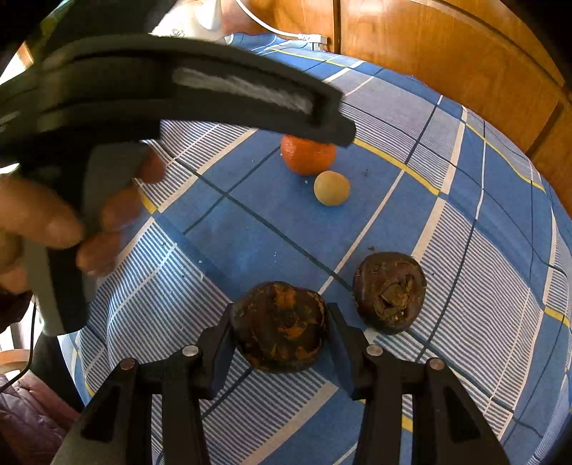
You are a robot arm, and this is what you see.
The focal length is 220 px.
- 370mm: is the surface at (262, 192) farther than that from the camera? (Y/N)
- N.
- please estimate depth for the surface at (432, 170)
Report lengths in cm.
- 14.9cm.
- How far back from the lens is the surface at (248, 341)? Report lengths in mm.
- 93mm.
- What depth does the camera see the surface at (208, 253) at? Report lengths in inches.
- 5.5in.
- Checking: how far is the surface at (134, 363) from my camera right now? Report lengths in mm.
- 63mm.
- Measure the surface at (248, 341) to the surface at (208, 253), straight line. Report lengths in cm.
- 7.0cm.
